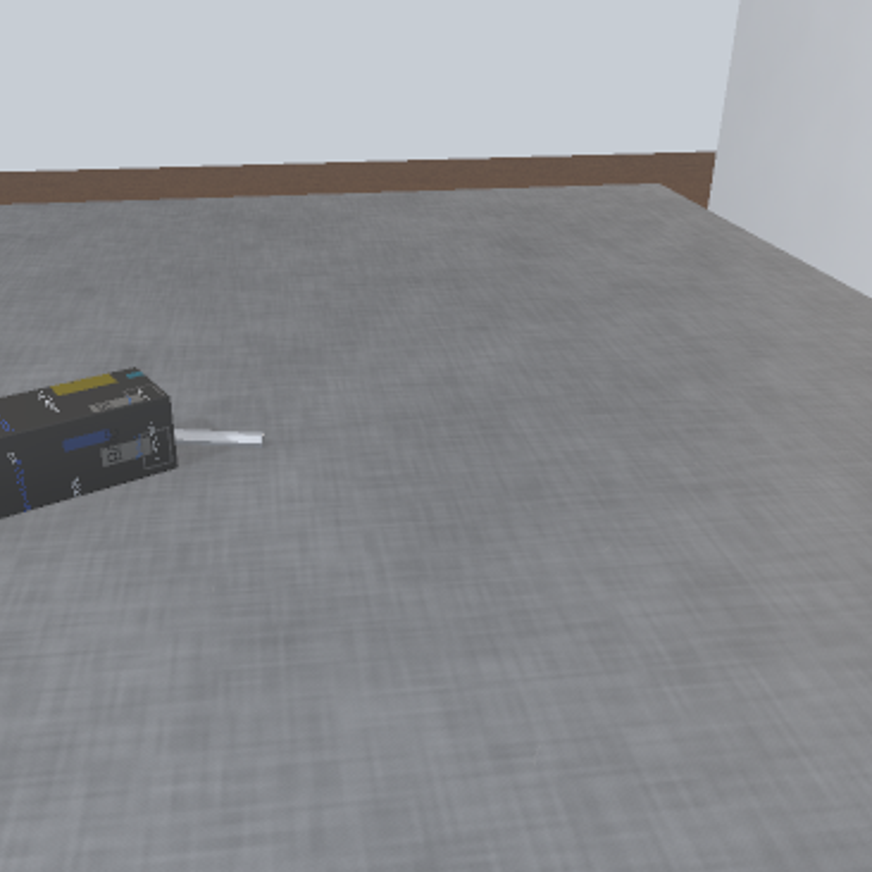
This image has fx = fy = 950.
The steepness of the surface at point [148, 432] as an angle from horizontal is 90 degrees.
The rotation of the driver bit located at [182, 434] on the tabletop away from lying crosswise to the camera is 3 degrees.
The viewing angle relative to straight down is 64 degrees.
